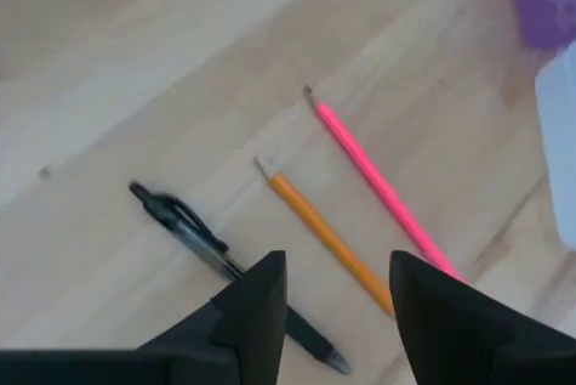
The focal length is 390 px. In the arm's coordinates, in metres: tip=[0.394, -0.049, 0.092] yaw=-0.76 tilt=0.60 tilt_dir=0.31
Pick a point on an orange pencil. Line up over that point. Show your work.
Orange pencil: at (372, 283)
Where the gripper would land: (267, 268)
Offset right in the picture ≈ 0.056 m
Offset up in the picture ≈ -0.009 m
Picture right, in the arm's axes = (cos(yaw), sin(yaw)) = (cos(-0.76), sin(-0.76)) = (0.725, -0.689)
Picture up, in the arm's axes = (-sin(yaw), cos(yaw)) = (0.689, 0.725)
Move = offset right · picture right + offset up · picture up = 0.056 · (0.725, -0.689) + (-0.009) · (0.689, 0.725) = (0.034, -0.045) m
Target = tip + move = (0.394, -0.049) + (0.034, -0.045) = (0.428, -0.094) m
Length of the move = √(0.034² + (-0.045)²) = 0.056 m
Lined up before moving (within 0.02 m)? 0.056 ≥ 0.02, so no
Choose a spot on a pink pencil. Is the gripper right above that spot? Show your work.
Pink pencil: at (400, 211)
Where the gripper would land: (267, 268)
Offset right in the picture ≈ 0.074 m
Offset up in the picture ≈ 0.031 m
Picture right, in the arm's axes = (cos(yaw), sin(yaw)) = (cos(-0.76), sin(-0.76)) = (0.725, -0.689)
Picture up, in the arm's axes = (-sin(yaw), cos(yaw)) = (0.689, 0.725)
Move = offset right · picture right + offset up · picture up = 0.074 · (0.725, -0.689) + 0.031 · (0.689, 0.725) = (0.075, -0.029) m
Target = tip + move = (0.394, -0.049) + (0.075, -0.029) = (0.469, -0.078) m
Length of the move = √(0.075² + (-0.029)²) = 0.080 m
Lined up (within 0.02 m)? 0.080 ≥ 0.02, so no
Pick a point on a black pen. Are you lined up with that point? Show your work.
Black pen: at (165, 208)
Where the gripper would land: (267, 268)
Offset right in the picture ≈ -0.050 m
Offset up in the picture ≈ 0.028 m
Picture right, in the arm's axes = (cos(yaw), sin(yaw)) = (cos(-0.76), sin(-0.76)) = (0.725, -0.689)
Picture up, in the arm's axes = (-sin(yaw), cos(yaw)) = (0.689, 0.725)
Move = offset right · picture right + offset up · picture up = -0.050 · (0.725, -0.689) + 0.028 · (0.689, 0.725) = (-0.017, 0.055) m
Target = tip + move = (0.394, -0.049) + (-0.017, 0.055) = (0.377, 0.006) m
Length of the move = √((-0.017)² + 0.055²) = 0.058 m
Lined up (within 0.02 m)? 0.058 ≥ 0.02, so no
